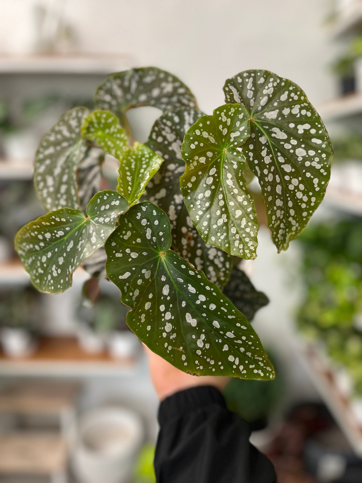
(1) To pick up the white ceramic pot located at x=123, y=344, how wide is it across? (in millimeters) No need to be exact. Digits only.
Solution: 112
(2) Next: overall length of the black fabric cuff located at x=189, y=402. (in millimeters) No need to be exact. Digits only.
Solution: 93
(3) From where this photo was taken, how far away is the black fabric cuff located at x=189, y=402? (in millimeters) No need to be exact. Digits only.
Solution: 722
(4) Identify whichever of the green leaf with white spots located at x=283, y=150 and the white ceramic pot located at x=123, y=344 lies farther from the camera.
Solution: white ceramic pot
